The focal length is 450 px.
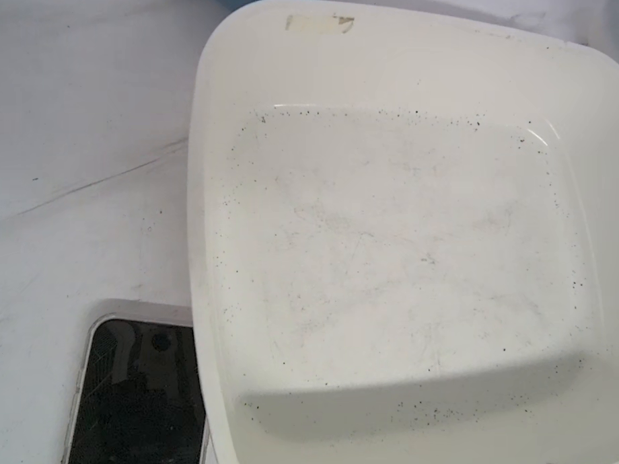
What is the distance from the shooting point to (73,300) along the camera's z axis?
0.862 feet

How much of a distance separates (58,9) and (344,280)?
0.256 m

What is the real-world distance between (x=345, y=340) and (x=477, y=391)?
0.373 ft

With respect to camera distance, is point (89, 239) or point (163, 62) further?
point (163, 62)

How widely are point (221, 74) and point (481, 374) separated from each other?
0.905 feet

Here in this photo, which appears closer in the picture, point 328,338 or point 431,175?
point 328,338

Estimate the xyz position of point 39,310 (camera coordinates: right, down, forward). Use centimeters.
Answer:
(-15.5, 4.2, 25.6)

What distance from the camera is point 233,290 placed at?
296 millimetres

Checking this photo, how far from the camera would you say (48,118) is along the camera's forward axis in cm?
27.8

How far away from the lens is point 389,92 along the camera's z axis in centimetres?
36.0

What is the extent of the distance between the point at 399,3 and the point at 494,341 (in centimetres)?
27.7

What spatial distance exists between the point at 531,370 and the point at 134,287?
1.011 ft

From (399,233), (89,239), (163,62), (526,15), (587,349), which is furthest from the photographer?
(526,15)

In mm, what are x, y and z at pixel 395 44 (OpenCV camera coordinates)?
(59, -119, 311)

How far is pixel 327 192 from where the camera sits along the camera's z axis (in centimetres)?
33.4

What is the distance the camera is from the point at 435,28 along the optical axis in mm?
303

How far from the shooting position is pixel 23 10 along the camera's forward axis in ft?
0.937

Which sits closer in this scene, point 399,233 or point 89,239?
point 89,239

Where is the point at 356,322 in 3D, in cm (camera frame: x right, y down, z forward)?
(3.3, 6.0, 32.2)

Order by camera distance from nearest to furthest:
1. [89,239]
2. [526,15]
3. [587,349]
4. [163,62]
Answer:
1. [89,239]
2. [163,62]
3. [587,349]
4. [526,15]

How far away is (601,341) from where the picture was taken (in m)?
0.389

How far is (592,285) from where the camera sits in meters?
0.405

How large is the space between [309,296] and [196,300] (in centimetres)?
11.5
